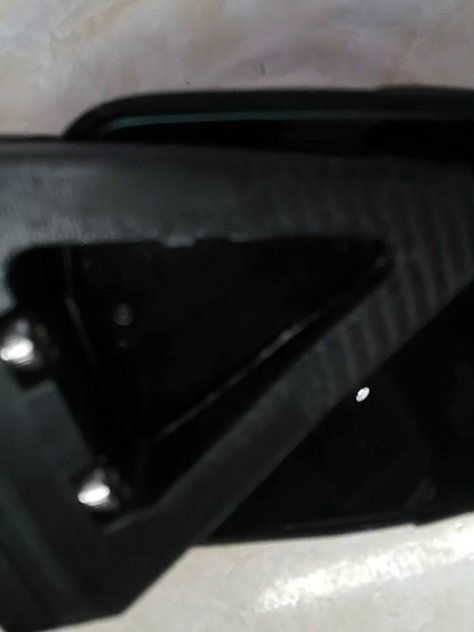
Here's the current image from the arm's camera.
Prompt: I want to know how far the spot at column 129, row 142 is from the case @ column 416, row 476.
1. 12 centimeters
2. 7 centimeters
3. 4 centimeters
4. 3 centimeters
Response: 2

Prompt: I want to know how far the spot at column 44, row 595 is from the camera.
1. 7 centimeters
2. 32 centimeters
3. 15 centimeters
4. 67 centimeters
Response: 1

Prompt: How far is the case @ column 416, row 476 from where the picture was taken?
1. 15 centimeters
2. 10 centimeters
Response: 2

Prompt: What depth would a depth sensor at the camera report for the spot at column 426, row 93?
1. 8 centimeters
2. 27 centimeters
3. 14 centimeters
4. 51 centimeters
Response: 1

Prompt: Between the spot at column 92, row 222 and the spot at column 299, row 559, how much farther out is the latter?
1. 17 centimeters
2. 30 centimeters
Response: 1

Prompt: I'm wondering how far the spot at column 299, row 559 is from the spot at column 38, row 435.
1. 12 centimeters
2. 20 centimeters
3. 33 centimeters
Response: 2

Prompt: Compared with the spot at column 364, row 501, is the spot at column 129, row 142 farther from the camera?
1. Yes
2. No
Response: 2

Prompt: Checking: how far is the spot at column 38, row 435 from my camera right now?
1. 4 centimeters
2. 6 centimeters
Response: 2

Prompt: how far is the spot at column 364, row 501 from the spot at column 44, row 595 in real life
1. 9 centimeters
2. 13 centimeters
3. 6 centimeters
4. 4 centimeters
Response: 3

